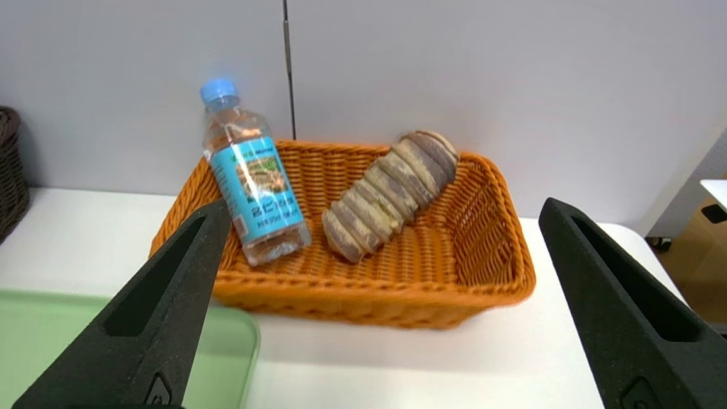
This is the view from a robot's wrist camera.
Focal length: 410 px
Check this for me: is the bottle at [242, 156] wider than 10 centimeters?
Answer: no
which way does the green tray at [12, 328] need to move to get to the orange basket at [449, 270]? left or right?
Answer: right
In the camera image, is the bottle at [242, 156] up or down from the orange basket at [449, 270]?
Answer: up
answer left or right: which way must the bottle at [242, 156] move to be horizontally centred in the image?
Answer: right
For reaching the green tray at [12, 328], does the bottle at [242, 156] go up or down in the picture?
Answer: down
